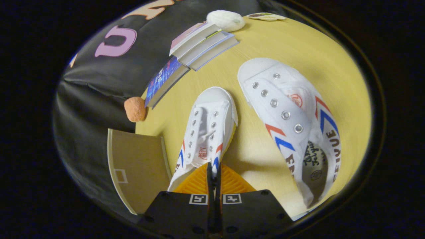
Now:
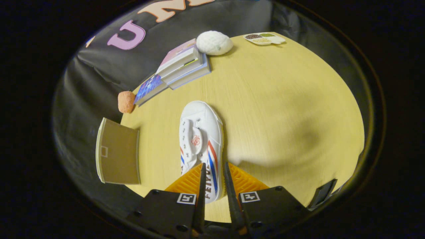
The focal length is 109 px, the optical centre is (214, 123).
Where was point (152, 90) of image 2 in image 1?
[167, 80]
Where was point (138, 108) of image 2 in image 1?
[153, 110]
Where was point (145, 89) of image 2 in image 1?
[156, 85]
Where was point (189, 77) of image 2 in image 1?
[216, 51]
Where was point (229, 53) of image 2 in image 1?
[246, 28]
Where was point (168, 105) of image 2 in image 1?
[198, 88]
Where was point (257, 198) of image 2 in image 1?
on the gripper
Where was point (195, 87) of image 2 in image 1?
[230, 58]
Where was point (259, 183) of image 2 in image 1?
on the gripper
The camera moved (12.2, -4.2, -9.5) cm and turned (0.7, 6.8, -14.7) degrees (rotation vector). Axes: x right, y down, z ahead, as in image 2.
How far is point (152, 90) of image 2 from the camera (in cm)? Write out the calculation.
In image 1: (167, 80)
Lens distortion: too large to triangulate
Estimated depth ≈ 40.6 cm
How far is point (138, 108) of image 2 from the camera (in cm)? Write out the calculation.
In image 1: (153, 110)
Lens distortion: too large to triangulate
Estimated depth ≈ 49.0 cm
